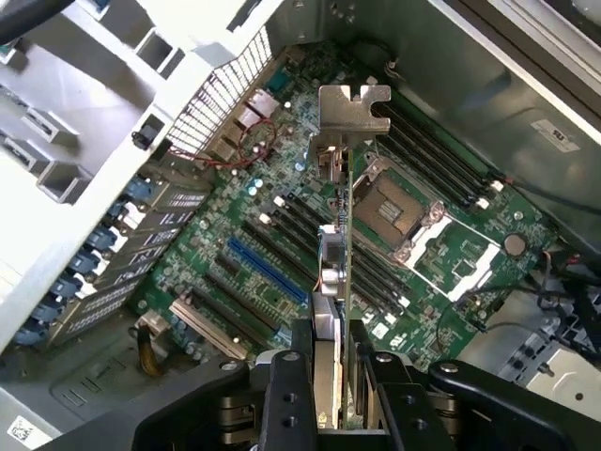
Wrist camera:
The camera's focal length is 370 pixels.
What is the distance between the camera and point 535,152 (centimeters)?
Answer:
Estimated at 26.9 cm.
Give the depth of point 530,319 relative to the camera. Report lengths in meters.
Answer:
0.366 m.
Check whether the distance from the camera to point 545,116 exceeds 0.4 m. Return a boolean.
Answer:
False
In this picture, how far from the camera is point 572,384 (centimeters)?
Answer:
Somewhere near 27.0 cm.
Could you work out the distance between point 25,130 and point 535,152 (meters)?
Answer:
Roughly 0.459 m.
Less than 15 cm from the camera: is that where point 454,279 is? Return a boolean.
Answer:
False
